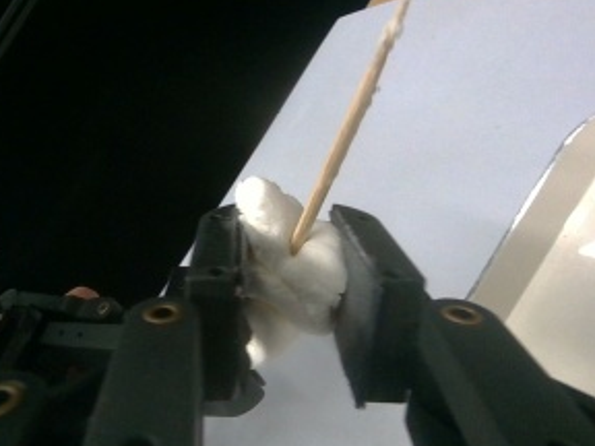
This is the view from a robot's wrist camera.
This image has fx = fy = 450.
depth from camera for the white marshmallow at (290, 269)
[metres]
0.095 metres
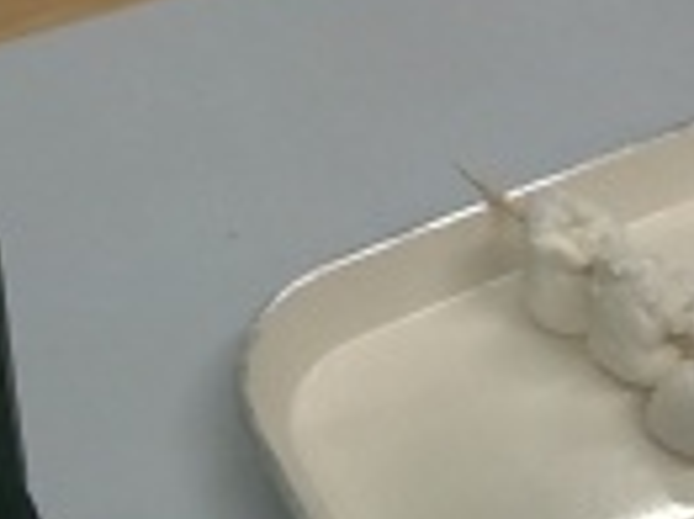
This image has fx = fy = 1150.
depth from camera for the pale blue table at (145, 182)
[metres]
0.280 metres
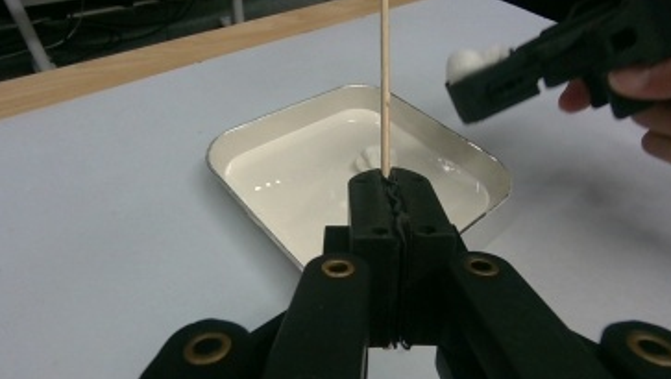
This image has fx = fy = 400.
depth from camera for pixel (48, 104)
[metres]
0.342 metres
